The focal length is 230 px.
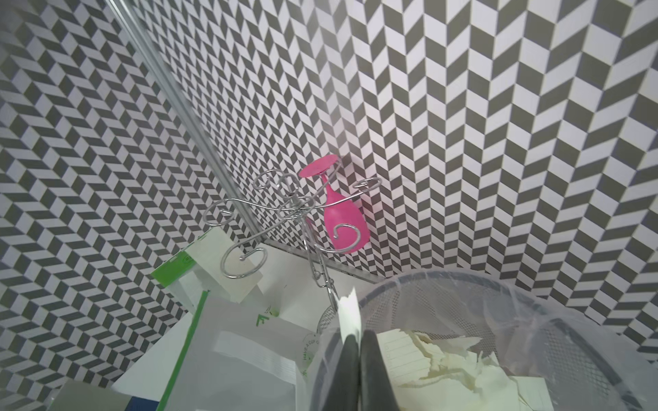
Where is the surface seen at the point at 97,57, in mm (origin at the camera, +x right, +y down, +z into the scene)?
(-539, -319, 501)

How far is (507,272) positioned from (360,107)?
1.111ft

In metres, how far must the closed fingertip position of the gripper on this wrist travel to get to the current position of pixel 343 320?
0.009

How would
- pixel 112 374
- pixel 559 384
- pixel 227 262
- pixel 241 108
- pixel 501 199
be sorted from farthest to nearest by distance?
pixel 112 374
pixel 241 108
pixel 227 262
pixel 501 199
pixel 559 384

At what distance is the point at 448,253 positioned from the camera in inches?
16.49

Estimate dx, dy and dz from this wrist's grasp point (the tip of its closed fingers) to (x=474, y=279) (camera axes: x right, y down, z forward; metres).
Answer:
(0.130, 0.011, 0.138)

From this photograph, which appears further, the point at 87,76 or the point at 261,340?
the point at 87,76

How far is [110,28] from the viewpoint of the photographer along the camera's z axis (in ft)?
1.66

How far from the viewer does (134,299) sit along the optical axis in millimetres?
620

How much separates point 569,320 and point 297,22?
456 mm

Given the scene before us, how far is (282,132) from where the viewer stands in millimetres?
496

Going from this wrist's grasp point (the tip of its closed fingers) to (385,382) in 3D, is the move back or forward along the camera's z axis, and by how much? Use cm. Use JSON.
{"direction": "back", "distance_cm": 2.9}

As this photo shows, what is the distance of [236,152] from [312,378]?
0.59 metres

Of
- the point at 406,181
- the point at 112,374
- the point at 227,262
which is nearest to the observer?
the point at 406,181

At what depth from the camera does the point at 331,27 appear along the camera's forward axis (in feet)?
1.05

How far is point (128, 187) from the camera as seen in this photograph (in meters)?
0.57

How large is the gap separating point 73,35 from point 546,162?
0.86 m

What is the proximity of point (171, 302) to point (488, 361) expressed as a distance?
2.718ft

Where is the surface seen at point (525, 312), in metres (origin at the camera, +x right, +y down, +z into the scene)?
(0.157, 0.080, 0.201)

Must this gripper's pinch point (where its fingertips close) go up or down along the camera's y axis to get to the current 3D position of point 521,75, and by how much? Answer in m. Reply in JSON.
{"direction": "up", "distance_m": 0.185}

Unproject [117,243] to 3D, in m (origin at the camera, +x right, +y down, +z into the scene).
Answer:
(-0.571, 0.068, 0.573)

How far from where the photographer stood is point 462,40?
249 mm

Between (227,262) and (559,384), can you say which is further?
(227,262)

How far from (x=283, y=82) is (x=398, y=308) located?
1.317 ft

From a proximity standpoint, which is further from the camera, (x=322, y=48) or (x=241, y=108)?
(x=241, y=108)

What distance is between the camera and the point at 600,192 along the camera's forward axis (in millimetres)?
252

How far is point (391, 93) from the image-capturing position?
32.3 cm
